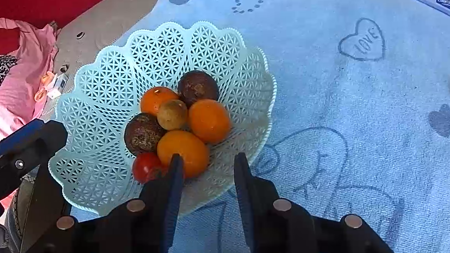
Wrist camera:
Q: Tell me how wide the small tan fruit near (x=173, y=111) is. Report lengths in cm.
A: 2.6 cm
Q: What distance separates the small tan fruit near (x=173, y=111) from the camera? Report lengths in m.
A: 0.196 m
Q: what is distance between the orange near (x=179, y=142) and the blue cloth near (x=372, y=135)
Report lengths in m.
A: 0.162 m
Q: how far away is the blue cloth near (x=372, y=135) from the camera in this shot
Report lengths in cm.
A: 16.4 cm
